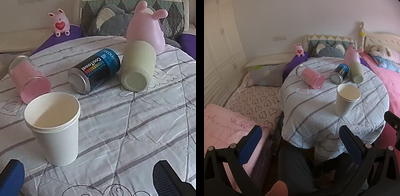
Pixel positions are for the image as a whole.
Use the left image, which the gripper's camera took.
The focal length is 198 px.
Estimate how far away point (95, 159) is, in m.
0.287
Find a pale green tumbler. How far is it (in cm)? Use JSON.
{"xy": [138, 67], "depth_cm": 36.3}
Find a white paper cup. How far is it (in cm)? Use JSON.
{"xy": [56, 126], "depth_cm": 22.4}
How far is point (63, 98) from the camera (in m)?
0.267
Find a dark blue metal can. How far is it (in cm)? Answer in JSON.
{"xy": [94, 70], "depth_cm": 38.6}
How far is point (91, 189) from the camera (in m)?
0.256
